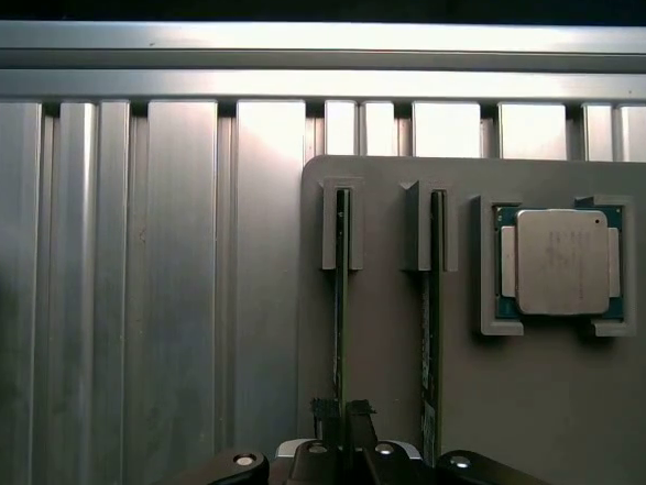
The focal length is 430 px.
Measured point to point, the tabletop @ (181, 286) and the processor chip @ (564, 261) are 16.1 centimeters apart.
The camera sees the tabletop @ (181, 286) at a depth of 19.1 centimeters.
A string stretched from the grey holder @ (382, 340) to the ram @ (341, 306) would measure 2.9 centimeters.
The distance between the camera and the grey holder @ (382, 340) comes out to 18.4 centimeters.
